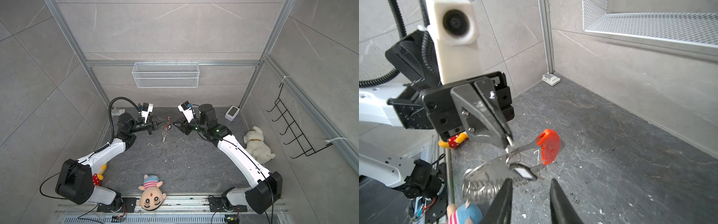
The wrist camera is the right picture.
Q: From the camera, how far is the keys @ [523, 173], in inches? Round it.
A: 4 in
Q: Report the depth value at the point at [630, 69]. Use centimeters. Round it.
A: 45 cm
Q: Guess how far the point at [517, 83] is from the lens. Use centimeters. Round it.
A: 79 cm
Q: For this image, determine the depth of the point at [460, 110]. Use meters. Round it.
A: 0.14 m
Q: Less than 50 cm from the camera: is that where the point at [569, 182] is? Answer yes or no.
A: yes
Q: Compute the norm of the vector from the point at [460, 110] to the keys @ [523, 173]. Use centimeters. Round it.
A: 9 cm
